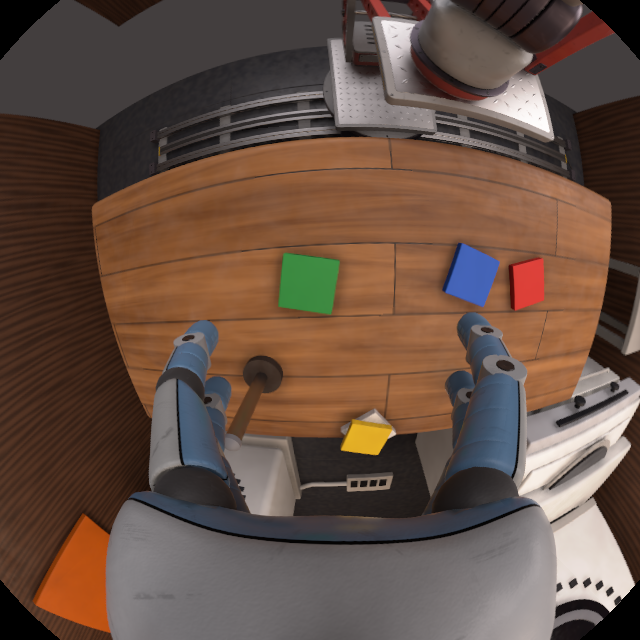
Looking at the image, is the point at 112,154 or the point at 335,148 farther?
the point at 112,154

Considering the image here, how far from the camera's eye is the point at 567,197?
287 mm

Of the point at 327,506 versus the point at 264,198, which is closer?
the point at 264,198

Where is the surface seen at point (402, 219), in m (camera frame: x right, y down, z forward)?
(0.129, -0.157, 0.352)

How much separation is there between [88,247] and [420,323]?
1.910 metres

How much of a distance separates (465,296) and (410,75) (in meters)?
0.382

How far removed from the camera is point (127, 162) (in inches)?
39.60

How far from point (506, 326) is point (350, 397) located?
1.151ft

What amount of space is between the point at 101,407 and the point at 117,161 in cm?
165.6

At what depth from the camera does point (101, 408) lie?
116.1 cm

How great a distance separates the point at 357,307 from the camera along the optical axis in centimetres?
40.8

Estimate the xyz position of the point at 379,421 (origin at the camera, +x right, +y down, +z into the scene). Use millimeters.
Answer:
(123, 210, 474)

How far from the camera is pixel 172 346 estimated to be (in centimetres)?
46.3

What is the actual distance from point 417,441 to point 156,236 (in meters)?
1.834

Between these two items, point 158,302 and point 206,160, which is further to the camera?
point 158,302

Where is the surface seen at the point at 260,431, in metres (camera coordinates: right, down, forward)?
(-0.139, 0.260, 0.528)

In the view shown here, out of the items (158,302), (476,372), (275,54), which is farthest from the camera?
(275,54)

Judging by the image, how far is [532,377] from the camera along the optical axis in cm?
43.7

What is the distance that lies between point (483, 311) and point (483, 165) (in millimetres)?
266

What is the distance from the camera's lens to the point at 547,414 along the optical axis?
0.548 meters

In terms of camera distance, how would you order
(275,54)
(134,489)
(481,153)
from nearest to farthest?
1. (481,153)
2. (275,54)
3. (134,489)

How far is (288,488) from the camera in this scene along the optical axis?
1.517 meters

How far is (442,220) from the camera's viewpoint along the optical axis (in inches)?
13.60
